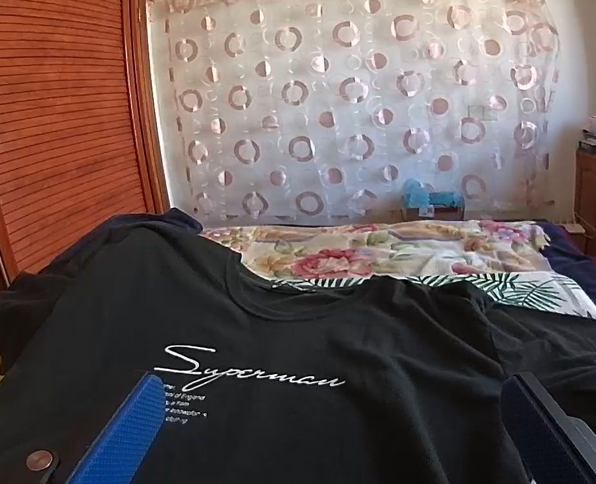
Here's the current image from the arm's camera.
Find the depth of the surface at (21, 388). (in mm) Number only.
325
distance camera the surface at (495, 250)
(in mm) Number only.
1173
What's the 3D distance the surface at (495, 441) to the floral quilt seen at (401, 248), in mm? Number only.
1088
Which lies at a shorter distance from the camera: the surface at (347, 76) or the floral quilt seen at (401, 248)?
floral quilt seen at (401, 248)
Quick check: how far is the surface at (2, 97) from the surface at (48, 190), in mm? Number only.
305
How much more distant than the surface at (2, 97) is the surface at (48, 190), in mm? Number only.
194
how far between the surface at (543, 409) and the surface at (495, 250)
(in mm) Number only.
1224
